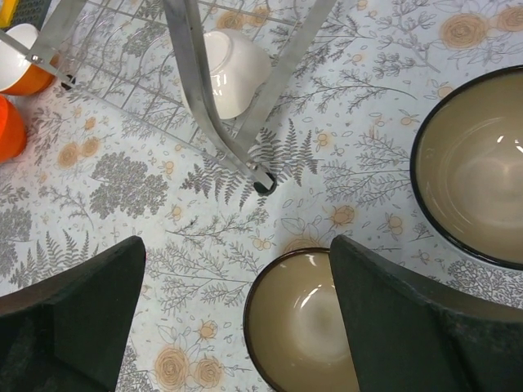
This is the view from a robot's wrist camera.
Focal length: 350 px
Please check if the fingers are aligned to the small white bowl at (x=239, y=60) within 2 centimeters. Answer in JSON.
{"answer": false}
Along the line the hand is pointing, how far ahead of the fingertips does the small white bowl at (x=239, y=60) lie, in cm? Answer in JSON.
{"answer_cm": 22.0}
